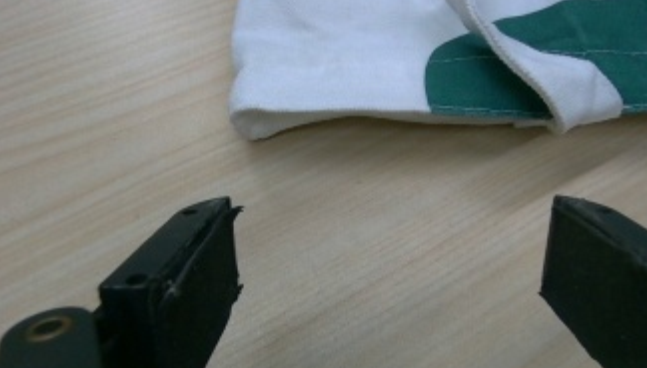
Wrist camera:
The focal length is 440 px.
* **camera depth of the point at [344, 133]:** 6.6 inches
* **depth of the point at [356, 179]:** 6.1 inches
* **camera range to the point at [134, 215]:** 6.0 inches
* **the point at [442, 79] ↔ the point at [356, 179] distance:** 2.0 inches
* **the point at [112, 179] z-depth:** 6.4 inches
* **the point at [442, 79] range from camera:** 6.5 inches
